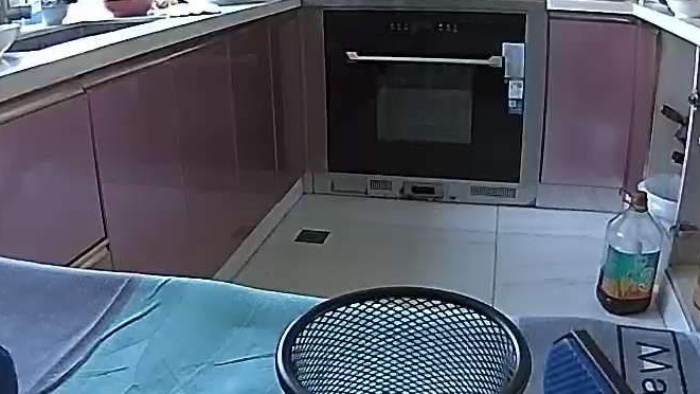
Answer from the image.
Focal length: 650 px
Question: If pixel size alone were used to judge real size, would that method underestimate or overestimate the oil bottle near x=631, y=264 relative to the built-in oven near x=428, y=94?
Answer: overestimate

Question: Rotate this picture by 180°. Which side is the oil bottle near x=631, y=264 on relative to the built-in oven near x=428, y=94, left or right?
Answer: left

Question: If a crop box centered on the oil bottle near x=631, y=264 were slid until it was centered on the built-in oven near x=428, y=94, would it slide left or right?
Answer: left

